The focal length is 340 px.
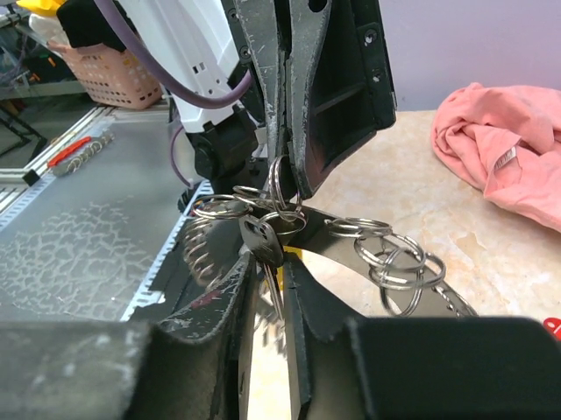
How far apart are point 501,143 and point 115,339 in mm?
550

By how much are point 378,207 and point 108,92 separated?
75.4 cm

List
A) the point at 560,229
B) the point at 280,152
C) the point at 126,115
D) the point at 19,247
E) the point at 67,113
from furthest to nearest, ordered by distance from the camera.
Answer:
1. the point at 67,113
2. the point at 126,115
3. the point at 19,247
4. the point at 560,229
5. the point at 280,152

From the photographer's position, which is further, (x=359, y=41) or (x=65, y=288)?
(x=65, y=288)

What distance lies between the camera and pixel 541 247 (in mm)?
396

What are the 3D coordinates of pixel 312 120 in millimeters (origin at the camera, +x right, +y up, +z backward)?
(12, 34, -128)

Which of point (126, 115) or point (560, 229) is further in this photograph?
point (126, 115)

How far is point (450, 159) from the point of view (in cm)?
51.2

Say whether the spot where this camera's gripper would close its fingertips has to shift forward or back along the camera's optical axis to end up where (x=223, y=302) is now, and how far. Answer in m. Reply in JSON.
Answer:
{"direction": "back", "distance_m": 0.059}

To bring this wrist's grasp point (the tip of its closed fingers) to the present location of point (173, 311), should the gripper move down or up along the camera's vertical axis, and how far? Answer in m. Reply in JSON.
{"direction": "down", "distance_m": 0.101}

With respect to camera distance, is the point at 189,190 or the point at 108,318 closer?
the point at 108,318

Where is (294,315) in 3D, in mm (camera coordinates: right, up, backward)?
(3, -25, -85)

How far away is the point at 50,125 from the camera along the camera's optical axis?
289.8cm

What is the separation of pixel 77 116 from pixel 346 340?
347.9 centimetres

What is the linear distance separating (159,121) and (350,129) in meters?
0.735

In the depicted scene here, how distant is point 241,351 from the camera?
77 mm

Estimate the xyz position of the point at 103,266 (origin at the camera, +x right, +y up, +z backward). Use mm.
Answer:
(-256, -78, -496)

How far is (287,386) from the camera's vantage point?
0.340m

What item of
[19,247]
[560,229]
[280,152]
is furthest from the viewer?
[19,247]

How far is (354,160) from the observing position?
57.5cm

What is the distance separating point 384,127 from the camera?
0.175m

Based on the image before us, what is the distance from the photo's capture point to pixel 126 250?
0.512m

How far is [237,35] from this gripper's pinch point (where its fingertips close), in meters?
0.113

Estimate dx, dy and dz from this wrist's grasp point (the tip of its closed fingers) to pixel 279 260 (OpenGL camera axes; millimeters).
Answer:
(3, 2, 14)

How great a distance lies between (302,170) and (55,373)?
9.2 centimetres

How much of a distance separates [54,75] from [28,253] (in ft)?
10.832

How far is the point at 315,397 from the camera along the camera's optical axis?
0.200 feet
